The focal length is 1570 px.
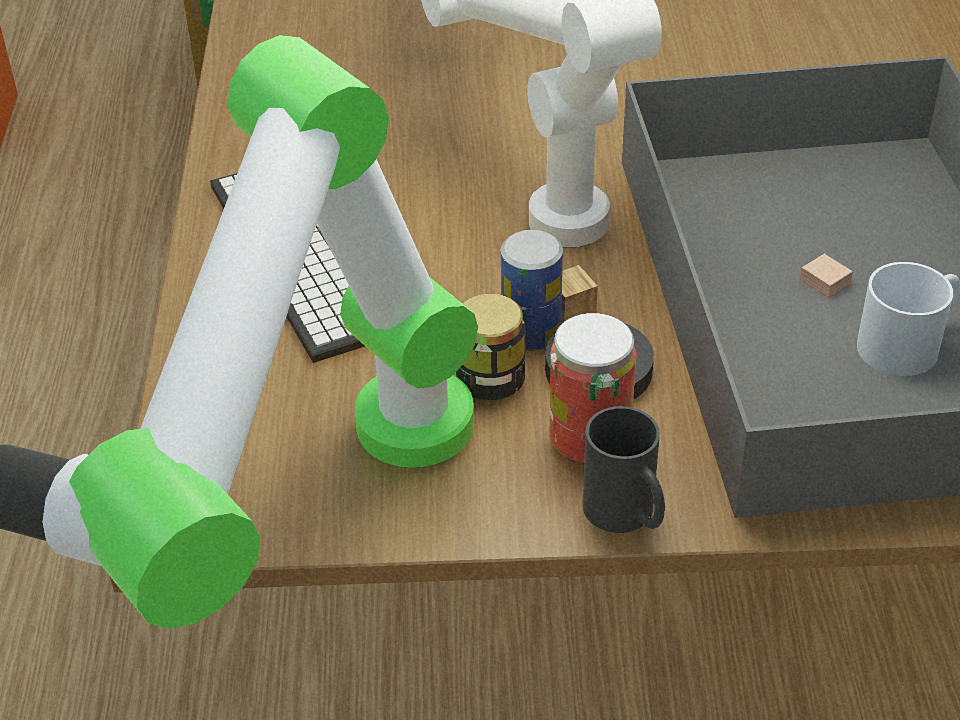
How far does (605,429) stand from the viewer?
1520 mm

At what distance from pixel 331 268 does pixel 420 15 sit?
0.597 m

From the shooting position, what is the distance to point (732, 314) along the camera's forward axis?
5.763ft

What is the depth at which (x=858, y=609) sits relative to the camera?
7.378 feet

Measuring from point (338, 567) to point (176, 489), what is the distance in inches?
19.72

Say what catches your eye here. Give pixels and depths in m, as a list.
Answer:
- mug [900,331]: 1.639 m
- can [534,282]: 1.652 m

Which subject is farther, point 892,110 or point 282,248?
point 892,110

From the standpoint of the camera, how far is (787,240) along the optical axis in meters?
1.852

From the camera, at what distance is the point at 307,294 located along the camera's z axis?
1.772 m

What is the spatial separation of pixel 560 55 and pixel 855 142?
1.409ft

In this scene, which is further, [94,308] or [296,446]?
[94,308]

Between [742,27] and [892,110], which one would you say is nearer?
[892,110]

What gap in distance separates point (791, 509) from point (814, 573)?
79.8 cm

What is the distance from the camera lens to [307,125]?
124.6cm

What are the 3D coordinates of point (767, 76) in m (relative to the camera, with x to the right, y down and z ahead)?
(0.350, -0.345, 1.910)

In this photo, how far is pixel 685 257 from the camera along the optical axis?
1653 mm

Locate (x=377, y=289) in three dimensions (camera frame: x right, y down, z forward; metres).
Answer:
(-0.094, -0.065, 1.442)

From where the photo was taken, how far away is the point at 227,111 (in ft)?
6.815
